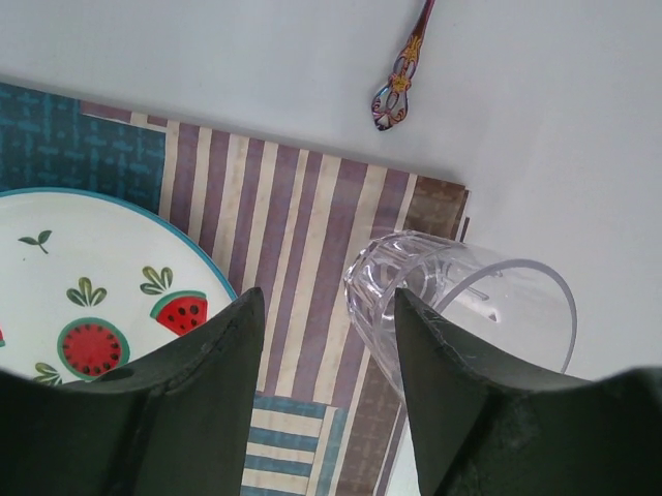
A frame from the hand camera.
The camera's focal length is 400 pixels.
How far off is the surface at x=555, y=56 from whoever took this picture? A rough figure will do.
Answer: 23 cm
Is it the case that the surface at x=312, y=416 is closer to the camera than the surface at x=70, y=124? Reply YES or NO.
Answer: NO
i need the depth for the surface at x=340, y=260
A rough figure will do.
Answer: 24 cm
Compute the depth of the surface at x=316, y=345 in camera coordinates. A rough figure will do.
Answer: 26 cm
